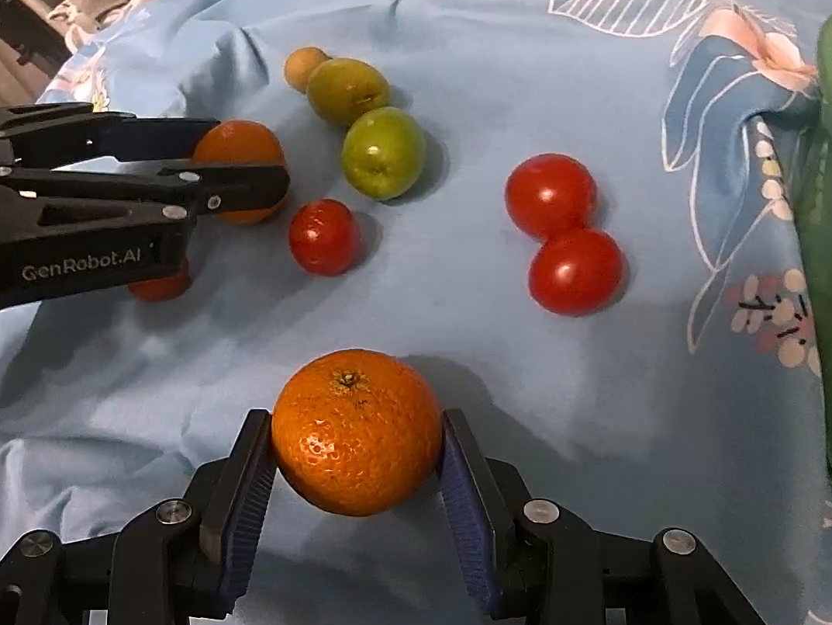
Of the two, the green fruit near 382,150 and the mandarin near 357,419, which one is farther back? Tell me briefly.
My answer is the green fruit.
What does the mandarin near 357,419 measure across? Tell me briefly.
About 38 mm.
